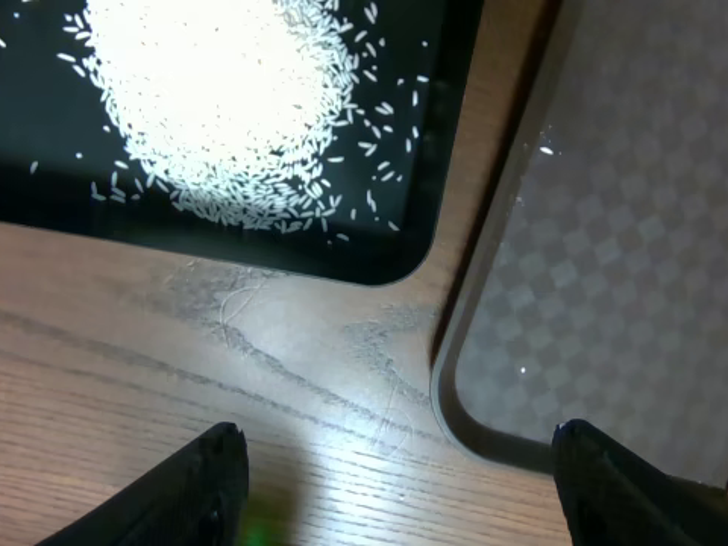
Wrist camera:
Query: How far away does pixel (x=342, y=358) sit from the point where this was shot?
Result: About 0.259 m
Query: Range to pixel (x=519, y=316)?
Result: About 0.251 m
Query: Give me the depth of pixel (x=78, y=258).
Result: About 0.246 m
Query: distance camera pixel (x=605, y=184)
Result: About 0.237 m
Query: Tell me how far into the scene pixel (x=379, y=460) sits, measured from the camera.
Result: About 0.272 m
Query: So how far is pixel (x=78, y=258) from pixel (x=155, y=191)?
Result: About 0.052 m
Query: how far is it pixel (x=342, y=358) to pixel (x=519, y=316)
Result: About 0.095 m
Query: Is pixel (x=343, y=346) out past 0.4 m from the camera? Write 1 for yes and 0 for no.
Result: 0
